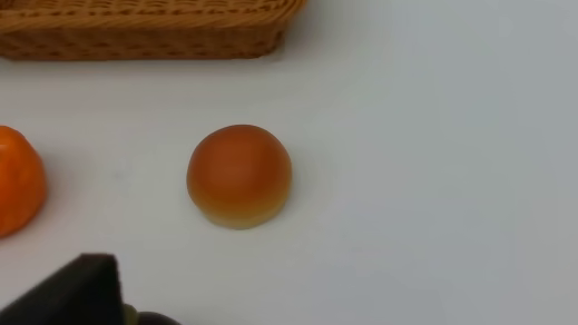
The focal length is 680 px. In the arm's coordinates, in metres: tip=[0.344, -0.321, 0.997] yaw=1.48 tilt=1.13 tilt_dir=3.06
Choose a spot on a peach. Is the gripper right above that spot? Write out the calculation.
Peach: at (238, 175)
Going straight down, the gripper lands: below the picture
Offset right in the picture ≈ -0.069 m
Offset up in the picture ≈ 0.189 m
Picture right, in the arm's axes = (cos(yaw), sin(yaw)) = (cos(1.48), sin(1.48)) = (0.091, 0.996)
Picture up, in the arm's axes = (-sin(yaw), cos(yaw)) = (-0.996, 0.091)
Move = offset right × picture right + offset up × picture up = -0.069 × (0.091, 0.996) + 0.189 × (-0.996, 0.091) = (-0.195, -0.052) m
New position = tip + move = (0.344, -0.321) + (-0.195, -0.052) = (0.149, -0.373) m
Distance to move = √((-0.195)² + (-0.052)²) = 0.202 m
Lined up (within 0.02 m)? 0.202 ≥ 0.02, so no
